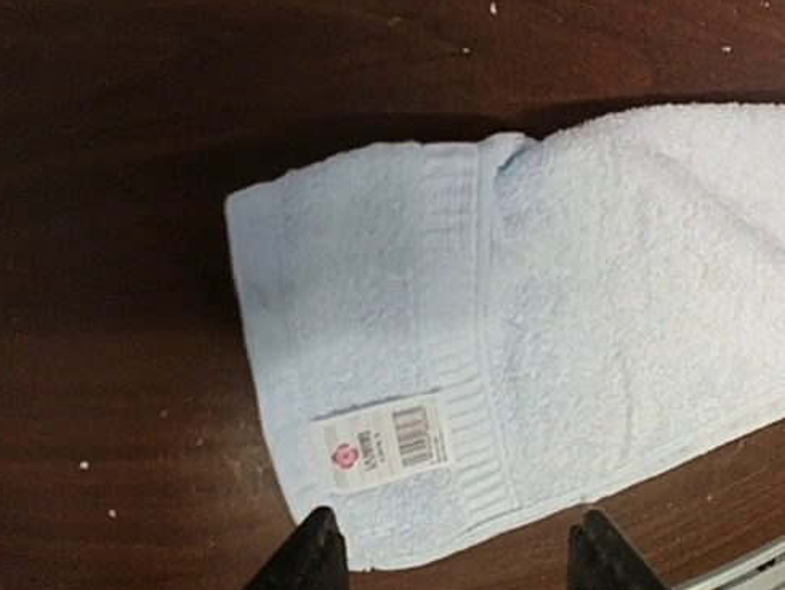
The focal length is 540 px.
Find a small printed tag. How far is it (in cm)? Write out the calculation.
Location: (380, 444)
Endpoints: (321, 459), (446, 428)
Apparent span = √((446 − 321)² + (459 − 428)²) = 129 px
Real span ≈ 4.7 cm
Depth = focal length × real span ÷ apparent span = 540 × 4.7 ÷ 129 = 19.7 cm
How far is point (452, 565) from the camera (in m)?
0.21
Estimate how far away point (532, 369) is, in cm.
20.2
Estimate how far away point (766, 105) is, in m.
0.23
